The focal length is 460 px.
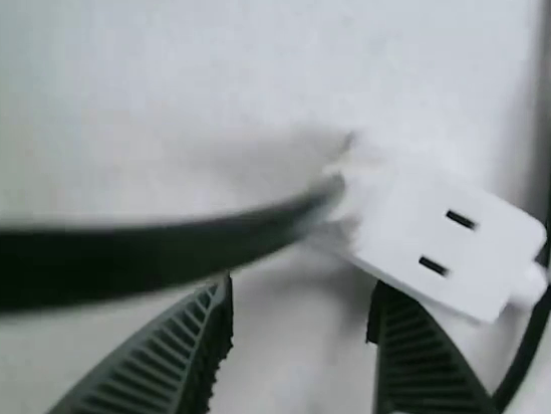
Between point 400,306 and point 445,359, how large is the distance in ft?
0.05

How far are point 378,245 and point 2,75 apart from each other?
0.11 metres

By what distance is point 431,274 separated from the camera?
0.10m

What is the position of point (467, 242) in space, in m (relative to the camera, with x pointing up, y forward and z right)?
(-0.007, 0.099, 0.040)

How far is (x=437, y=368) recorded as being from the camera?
0.09 meters

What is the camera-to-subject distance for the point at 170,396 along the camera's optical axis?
83 mm

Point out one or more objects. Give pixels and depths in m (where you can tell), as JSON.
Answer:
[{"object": "black cable", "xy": [117, 260]}, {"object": "white two-slot socket", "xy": [440, 250], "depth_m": 0.097}]

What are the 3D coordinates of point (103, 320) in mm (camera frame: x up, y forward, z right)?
(-32, 127, -48)

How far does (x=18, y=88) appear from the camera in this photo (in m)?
0.12

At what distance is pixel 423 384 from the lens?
87 mm

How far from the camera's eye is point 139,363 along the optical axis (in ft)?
0.28

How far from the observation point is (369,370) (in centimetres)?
12.4

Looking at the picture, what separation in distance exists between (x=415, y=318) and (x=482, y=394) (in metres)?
0.02

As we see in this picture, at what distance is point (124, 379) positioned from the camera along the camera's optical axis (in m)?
0.08
